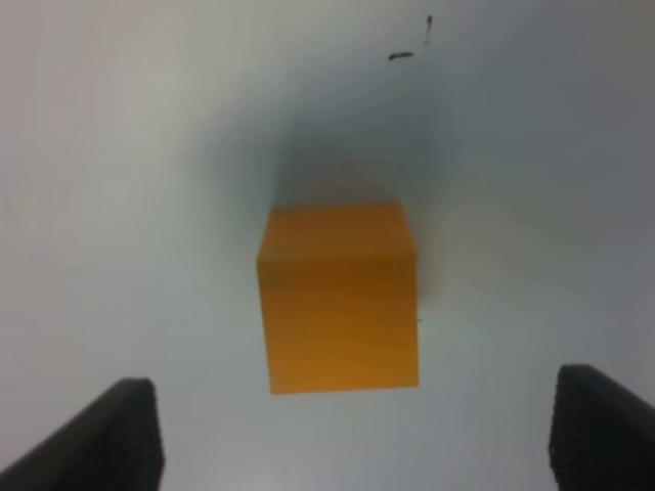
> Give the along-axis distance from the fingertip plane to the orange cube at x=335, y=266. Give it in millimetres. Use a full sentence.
Along the gripper's pointing direction, the orange cube at x=335, y=266 lies ahead of the fingertips by 43mm.
